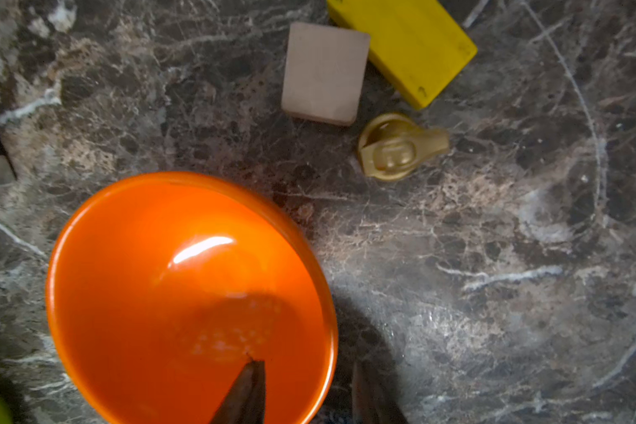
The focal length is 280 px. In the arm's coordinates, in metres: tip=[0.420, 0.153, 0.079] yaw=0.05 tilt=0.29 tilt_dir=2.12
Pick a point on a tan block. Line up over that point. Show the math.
Tan block: pixel (324, 74)
Where the gripper would land: (311, 348)
Gap right in the image ≈ 0.001 m
Gap up in the image ≈ 0.094 m
Image right, in the arm's axes = (cos(yaw), sin(yaw)) = (cos(0.05), sin(0.05)) = (0.999, 0.050)
Image up, in the arm's axes = (-sin(yaw), cos(yaw)) = (-0.050, 0.999)
Move = gap right · image right + gap up · image up = 0.001 · (0.999, 0.050) + 0.094 · (-0.050, 0.999) = (-0.004, 0.094) m
Target = tip + move = (0.420, 0.153) + (-0.004, 0.094) = (0.416, 0.247) m
Length of the move = √((-0.004)² + 0.094²) = 0.094 m
Already lined up (within 0.02 m)? 0.094 ≥ 0.02, so no
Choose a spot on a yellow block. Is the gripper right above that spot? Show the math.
Yellow block: pixel (402, 26)
Where the gripper would land: (311, 348)
Gap right in the image ≈ 0.031 m
Gap up in the image ≈ 0.115 m
Image right, in the arm's axes = (cos(yaw), sin(yaw)) = (cos(0.05), sin(0.05)) = (0.999, 0.050)
Image up, in the arm's axes = (-sin(yaw), cos(yaw)) = (-0.050, 0.999)
Move = gap right · image right + gap up · image up = 0.031 · (0.999, 0.050) + 0.115 · (-0.050, 0.999) = (0.025, 0.116) m
Target = tip + move = (0.420, 0.153) + (0.025, 0.116) = (0.445, 0.269) m
Length of the move = √(0.025² + 0.116²) = 0.119 m
Lined up (within 0.02 m)? 0.119 ≥ 0.02, so no
